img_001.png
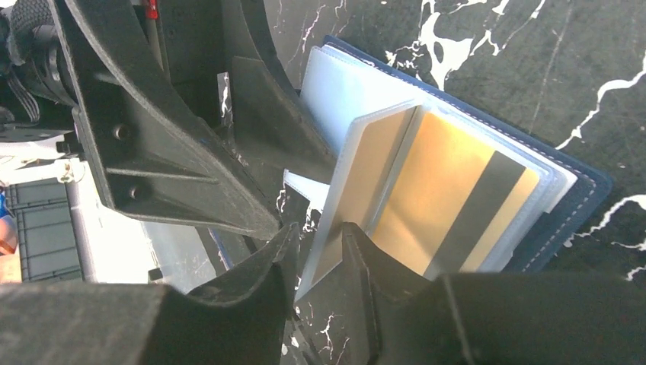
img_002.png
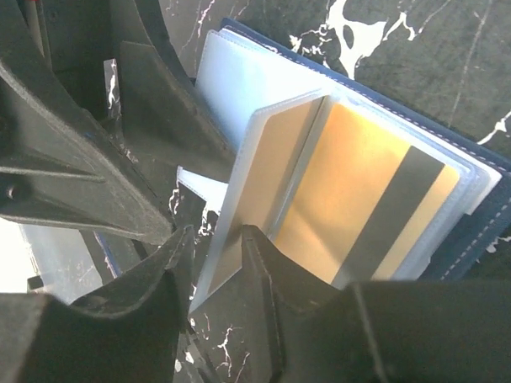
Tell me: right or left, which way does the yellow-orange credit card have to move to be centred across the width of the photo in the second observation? left
